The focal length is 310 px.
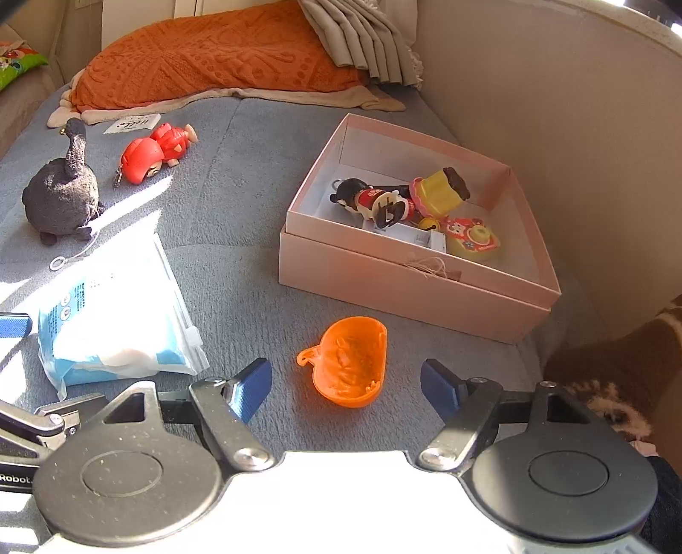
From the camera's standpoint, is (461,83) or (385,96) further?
(385,96)

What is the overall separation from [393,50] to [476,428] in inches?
24.56

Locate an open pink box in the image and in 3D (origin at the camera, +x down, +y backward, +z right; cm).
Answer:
[405, 294], at (0.5, -21.4, 4.2)

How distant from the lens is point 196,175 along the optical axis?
0.297m

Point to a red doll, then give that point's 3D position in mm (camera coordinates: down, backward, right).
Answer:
(149, 156), at (-138, -270, -205)

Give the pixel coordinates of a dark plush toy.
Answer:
(60,200)

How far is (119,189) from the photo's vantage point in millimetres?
270

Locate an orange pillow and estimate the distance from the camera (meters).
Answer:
(213, 56), 0.420 meters

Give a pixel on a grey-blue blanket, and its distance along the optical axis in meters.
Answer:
(239,307), 0.211 meters

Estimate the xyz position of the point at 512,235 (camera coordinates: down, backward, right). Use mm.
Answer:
(-50, -276, 164)

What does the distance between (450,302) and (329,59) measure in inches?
19.76

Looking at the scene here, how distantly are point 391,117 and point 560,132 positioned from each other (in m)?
0.290

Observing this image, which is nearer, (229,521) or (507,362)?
(229,521)

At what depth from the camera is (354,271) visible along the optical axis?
0.681 ft

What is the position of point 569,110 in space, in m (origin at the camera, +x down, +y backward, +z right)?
(-0.213, -0.265, 0.270)

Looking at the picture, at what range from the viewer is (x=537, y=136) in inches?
12.75

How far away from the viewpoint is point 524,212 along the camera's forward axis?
0.263 m

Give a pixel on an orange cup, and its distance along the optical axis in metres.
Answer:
(348, 362), 0.189 metres

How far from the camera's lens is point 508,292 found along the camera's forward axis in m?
0.196

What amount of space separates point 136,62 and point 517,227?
0.667 m

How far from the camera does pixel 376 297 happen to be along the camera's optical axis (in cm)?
22.2

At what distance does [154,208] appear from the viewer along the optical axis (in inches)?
10.30

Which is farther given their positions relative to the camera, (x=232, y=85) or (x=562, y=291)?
(x=232, y=85)
